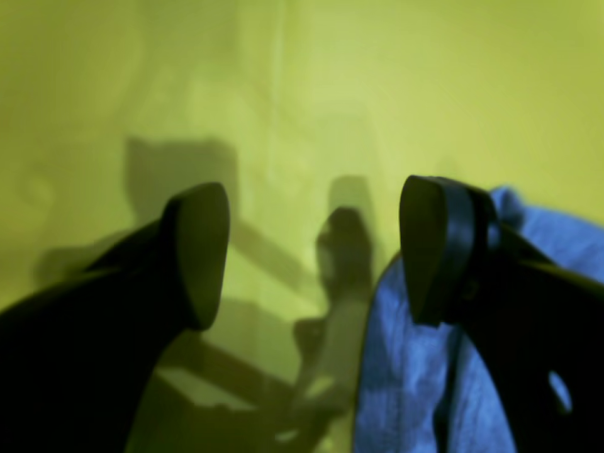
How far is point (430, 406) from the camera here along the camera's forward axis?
141 millimetres

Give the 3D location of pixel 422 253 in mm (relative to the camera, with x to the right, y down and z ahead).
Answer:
(31, 7, 86)

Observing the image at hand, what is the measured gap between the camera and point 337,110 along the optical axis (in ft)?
0.54

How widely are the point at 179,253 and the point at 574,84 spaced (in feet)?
0.82

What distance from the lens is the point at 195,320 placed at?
0.292ft

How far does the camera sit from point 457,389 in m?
0.14

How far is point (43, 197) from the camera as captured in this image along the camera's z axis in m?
0.13

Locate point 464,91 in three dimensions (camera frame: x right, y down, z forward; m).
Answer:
(0.088, -0.073, 0.180)

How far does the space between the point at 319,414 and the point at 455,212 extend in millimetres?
105

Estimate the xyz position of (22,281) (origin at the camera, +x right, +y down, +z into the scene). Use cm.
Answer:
(-9.8, 1.9, 12.4)

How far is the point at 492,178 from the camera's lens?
172 millimetres

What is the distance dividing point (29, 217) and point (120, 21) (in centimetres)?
9.2

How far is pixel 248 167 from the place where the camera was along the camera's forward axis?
0.15m

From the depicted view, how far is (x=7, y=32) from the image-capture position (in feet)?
0.47

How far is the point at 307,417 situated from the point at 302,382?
0.01m

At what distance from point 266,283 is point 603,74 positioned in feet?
0.83

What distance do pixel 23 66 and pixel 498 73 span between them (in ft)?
0.75

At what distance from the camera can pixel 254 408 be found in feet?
0.44
